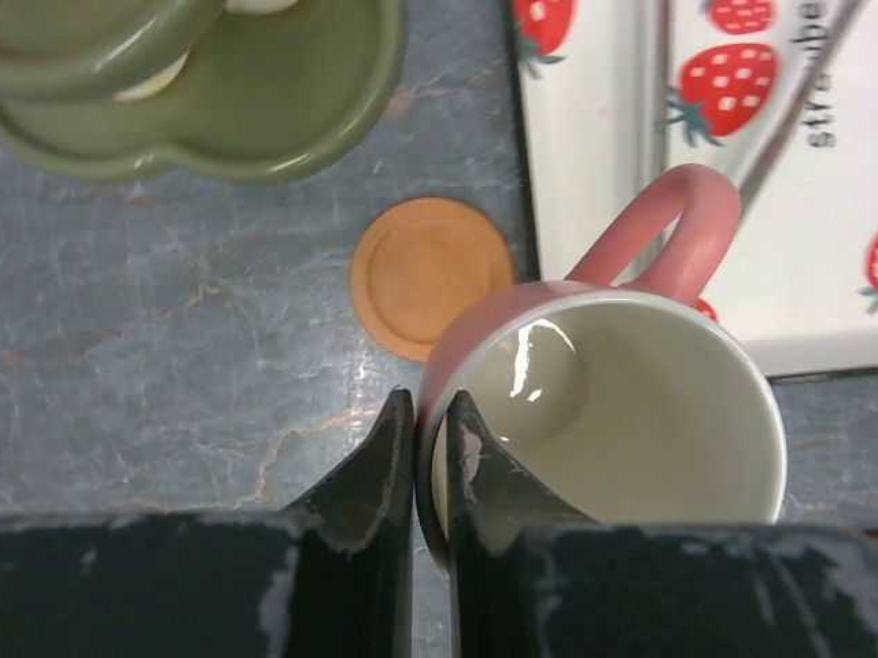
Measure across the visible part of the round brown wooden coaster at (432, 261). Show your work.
True span ~ 8.9 cm
Edge pixels: (361, 323), (483, 216)
Span in the image = sqrt((483 - 361)**2 + (323 - 216)**2) = 162 px
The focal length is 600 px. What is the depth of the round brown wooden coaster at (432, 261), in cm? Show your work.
Distance from the camera = focal length * true span / span in the image = 600 * 8.9 / 162 = 33.0 cm
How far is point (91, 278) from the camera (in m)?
0.338
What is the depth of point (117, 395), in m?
0.343
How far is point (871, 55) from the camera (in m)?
0.309
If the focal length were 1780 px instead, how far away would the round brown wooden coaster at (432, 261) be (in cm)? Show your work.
Distance from the camera = focal length * true span / span in the image = 1780 * 8.9 / 162 = 97.8 cm
